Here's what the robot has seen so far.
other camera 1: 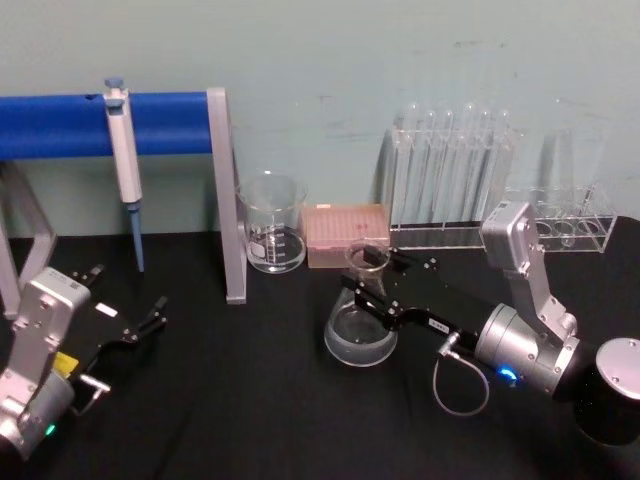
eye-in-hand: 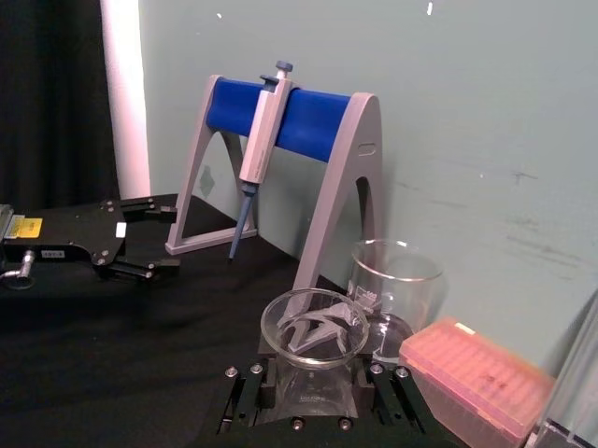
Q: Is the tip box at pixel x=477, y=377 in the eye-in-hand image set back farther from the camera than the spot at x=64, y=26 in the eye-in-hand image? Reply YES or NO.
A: NO
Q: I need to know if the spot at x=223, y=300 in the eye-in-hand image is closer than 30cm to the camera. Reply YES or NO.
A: NO
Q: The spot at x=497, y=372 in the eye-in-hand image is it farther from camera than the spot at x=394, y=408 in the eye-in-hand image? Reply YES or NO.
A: YES
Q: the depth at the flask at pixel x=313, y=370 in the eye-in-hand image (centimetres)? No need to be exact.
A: 14
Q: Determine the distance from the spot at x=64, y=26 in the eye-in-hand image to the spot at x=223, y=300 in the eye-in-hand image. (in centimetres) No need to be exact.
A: 80
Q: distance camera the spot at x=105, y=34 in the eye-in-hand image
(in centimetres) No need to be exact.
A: 90
